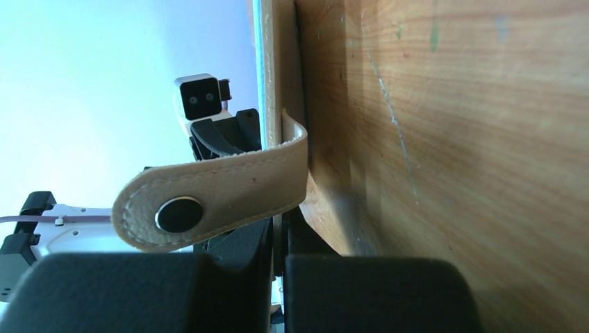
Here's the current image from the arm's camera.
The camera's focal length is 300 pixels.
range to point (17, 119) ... 66cm
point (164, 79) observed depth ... 68cm
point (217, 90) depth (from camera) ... 34cm
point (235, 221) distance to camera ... 9cm
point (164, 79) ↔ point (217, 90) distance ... 42cm
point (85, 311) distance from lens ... 3cm
